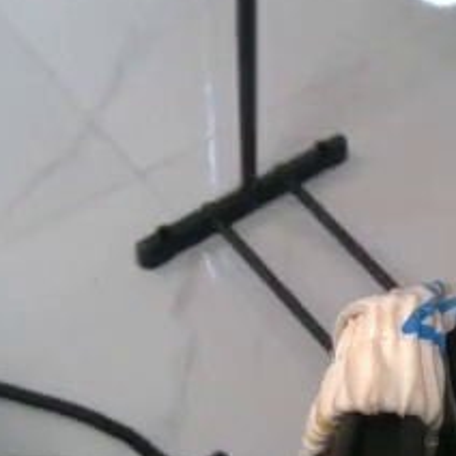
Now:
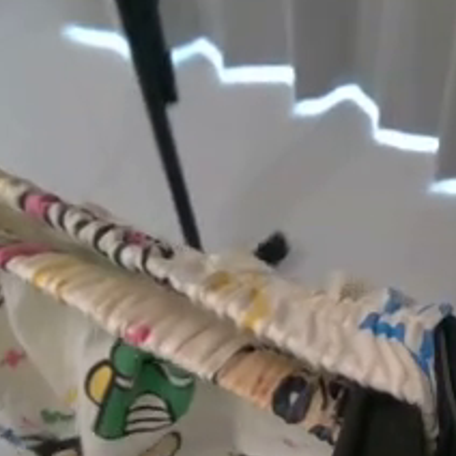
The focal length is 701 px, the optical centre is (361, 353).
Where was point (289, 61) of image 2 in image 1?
out of view
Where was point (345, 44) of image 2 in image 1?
out of view
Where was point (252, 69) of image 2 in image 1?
out of view
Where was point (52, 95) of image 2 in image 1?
out of view
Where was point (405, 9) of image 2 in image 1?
out of view
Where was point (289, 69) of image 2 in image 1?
out of view
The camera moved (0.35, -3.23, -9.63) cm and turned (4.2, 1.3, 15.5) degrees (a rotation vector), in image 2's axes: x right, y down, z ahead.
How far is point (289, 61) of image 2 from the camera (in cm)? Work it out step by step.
Match in image 1: out of view, so can't triangulate
Depth by eye ≈ 146.6 cm
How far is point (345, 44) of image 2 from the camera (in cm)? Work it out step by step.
Match in image 1: out of view, so can't triangulate
Depth by eye ≈ 141.9 cm
